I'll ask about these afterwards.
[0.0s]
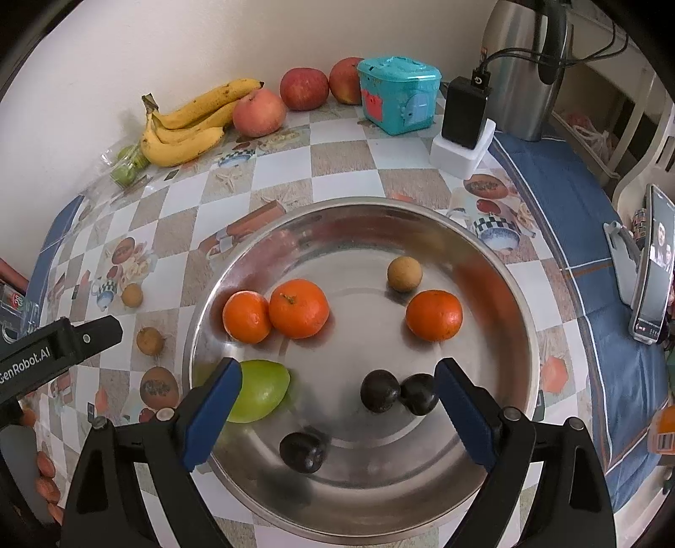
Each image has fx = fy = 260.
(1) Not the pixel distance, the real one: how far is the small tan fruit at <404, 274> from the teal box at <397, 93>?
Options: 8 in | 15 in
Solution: 8 in
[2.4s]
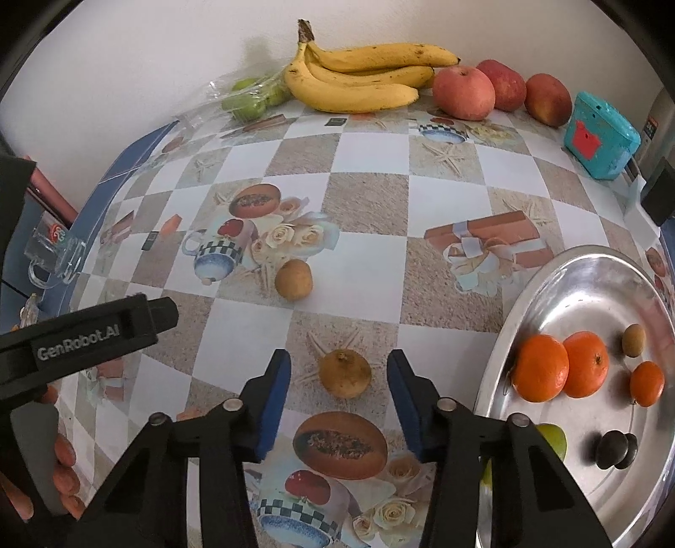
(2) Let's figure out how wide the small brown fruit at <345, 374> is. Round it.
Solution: 1 in.
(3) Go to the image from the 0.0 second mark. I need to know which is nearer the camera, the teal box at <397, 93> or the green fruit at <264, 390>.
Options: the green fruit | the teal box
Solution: the green fruit
